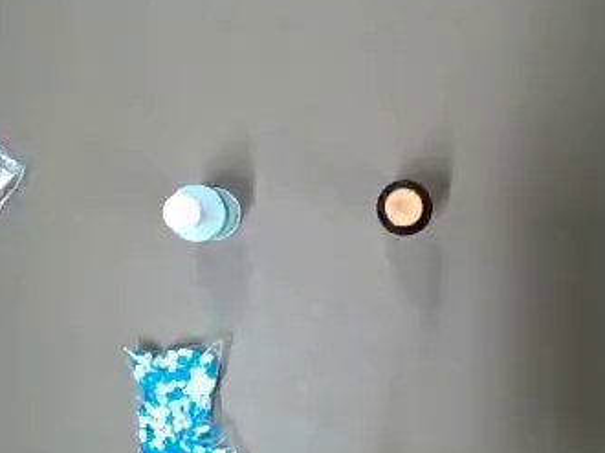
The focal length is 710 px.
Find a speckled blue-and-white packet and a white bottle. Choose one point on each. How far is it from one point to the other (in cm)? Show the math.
Speckled blue-and-white packet: at (184, 442), depth: about 64.9 cm
White bottle: at (200, 213), depth: about 55.0 cm
Offset across the image: about 20.5 cm
Depth offset = 64.9 - 55.0 = 9.9 cm
Distance = sqrt(offset across the image^2 + depth offset^2) = sqrt(20.5^2 + 9.9^2) = 22.8 cm
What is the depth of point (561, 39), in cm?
62.6
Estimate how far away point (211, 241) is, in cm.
64.2
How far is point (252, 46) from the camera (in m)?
0.628
